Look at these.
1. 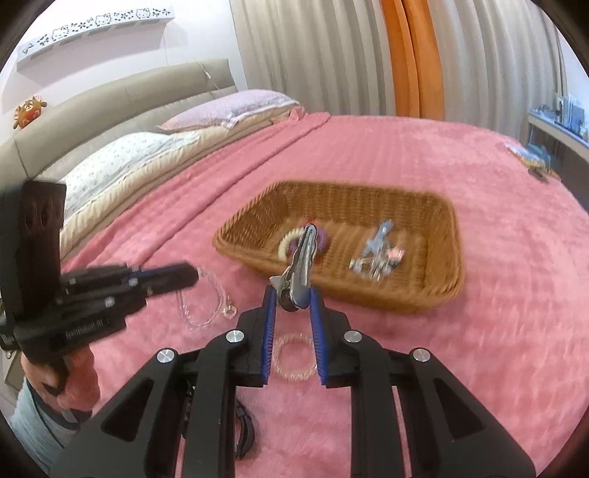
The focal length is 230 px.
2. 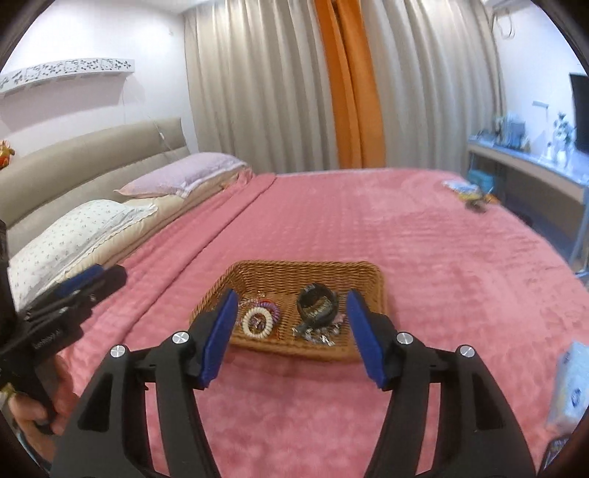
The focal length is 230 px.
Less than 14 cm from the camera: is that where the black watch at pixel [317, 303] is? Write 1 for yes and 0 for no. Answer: 0
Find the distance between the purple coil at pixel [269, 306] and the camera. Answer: About 36.6 cm
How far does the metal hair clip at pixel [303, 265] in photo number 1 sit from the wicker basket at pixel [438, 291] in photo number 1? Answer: About 12.1 cm
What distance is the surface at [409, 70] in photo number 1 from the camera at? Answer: About 121.0 cm
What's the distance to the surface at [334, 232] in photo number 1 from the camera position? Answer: About 33.1 cm
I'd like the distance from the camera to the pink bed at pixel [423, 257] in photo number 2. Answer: About 45.4 cm
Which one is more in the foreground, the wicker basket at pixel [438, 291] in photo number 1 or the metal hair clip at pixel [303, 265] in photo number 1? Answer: The metal hair clip
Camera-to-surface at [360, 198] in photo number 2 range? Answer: About 87.1 cm
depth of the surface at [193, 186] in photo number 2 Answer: About 94.0 cm
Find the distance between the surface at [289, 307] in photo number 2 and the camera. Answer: About 38.6 cm
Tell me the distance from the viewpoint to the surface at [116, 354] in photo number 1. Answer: About 21.1 cm
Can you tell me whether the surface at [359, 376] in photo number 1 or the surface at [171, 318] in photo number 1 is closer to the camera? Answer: The surface at [359, 376] in photo number 1
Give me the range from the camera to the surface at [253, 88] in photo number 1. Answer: About 189.3 cm
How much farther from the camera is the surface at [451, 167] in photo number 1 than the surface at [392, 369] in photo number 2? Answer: 39.7 cm
